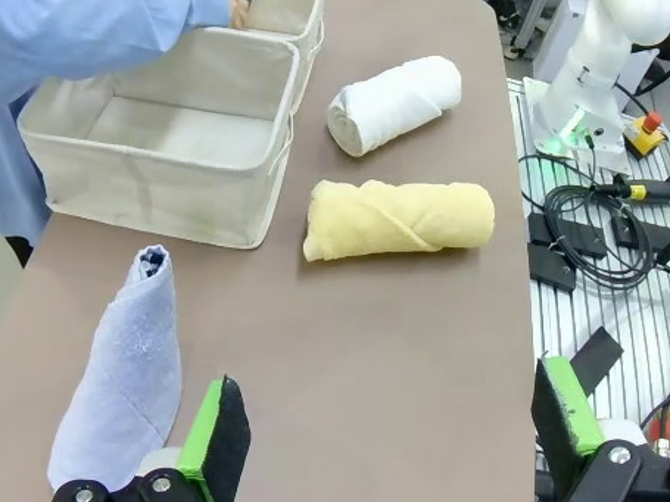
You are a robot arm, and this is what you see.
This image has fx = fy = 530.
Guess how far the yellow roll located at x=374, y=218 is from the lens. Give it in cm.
57.3cm

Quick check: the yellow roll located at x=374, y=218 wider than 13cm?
Nope

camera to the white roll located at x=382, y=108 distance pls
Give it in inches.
26.8in

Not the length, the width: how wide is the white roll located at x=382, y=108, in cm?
8.5cm

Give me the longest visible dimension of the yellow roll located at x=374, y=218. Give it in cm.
21.6cm

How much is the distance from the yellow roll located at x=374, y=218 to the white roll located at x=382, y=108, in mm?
182mm

